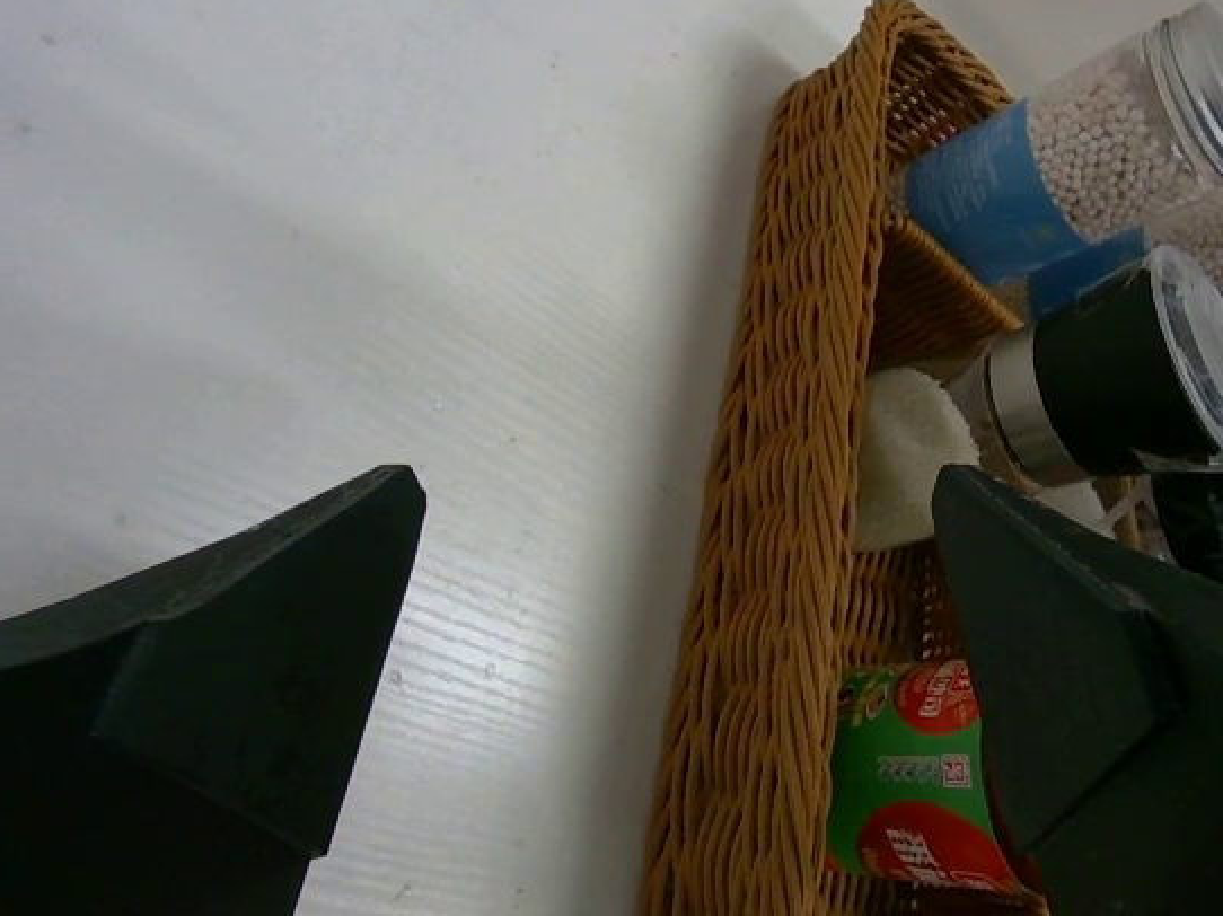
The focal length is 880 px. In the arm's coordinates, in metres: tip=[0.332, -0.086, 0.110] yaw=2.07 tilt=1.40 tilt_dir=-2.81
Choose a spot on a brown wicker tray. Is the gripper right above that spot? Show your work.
Brown wicker tray: pixel (849, 294)
Spot straight below the gripper: (412, 586)
Offset right in the image: about 0.095 m
Offset up in the image: about 0.091 m
Image right, in the arm's axes = (cos(yaw), sin(yaw)) = (cos(2.07), sin(2.07)) = (-0.479, 0.878)
Image up, in the arm's axes = (-sin(yaw), cos(yaw)) = (-0.878, -0.479)
Move = offset right * image right + offset up * image up = 0.095 * (-0.479, 0.878) + 0.091 * (-0.878, -0.479) = (-0.125, 0.040) m
Target = tip + move = (0.332, -0.086) + (-0.125, 0.040) = (0.207, -0.046) m
Length of the move = sqrt((-0.125)^2 + 0.040^2) = 0.131 m
Lined up (within 0.02 m)? 0.131 >= 0.02, so no
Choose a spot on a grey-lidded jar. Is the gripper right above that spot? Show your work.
Grey-lidded jar: pixel (1160, 120)
Spot straight below the gripper: (412, 586)
Offset right in the image: about 0.149 m
Offset up in the image: about 0.138 m
Image right, in the arm's axes = (cos(yaw), sin(yaw)) = (cos(2.07), sin(2.07)) = (-0.479, 0.878)
Image up, in the arm's axes = (-sin(yaw), cos(yaw)) = (-0.878, -0.479)
Move = offset right * image right + offset up * image up = 0.149 * (-0.479, 0.878) + 0.138 * (-0.878, -0.479) = (-0.193, 0.065) m
Target = tip + move = (0.332, -0.086) + (-0.193, 0.065) = (0.139, -0.021) m
Length of the move = sqrt((-0.193)^2 + 0.065^2) = 0.204 m
Lined up (within 0.02 m)? 0.204 >= 0.02, so no
